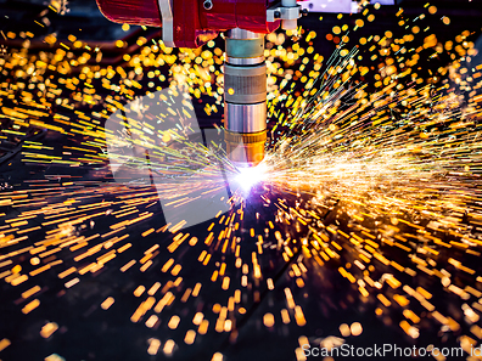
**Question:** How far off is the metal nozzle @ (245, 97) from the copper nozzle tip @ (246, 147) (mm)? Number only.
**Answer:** 65

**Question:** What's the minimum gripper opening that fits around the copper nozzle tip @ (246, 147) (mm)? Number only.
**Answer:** 48

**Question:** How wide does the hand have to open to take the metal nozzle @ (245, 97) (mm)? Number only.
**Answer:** 51

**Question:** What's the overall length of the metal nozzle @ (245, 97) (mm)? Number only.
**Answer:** 165

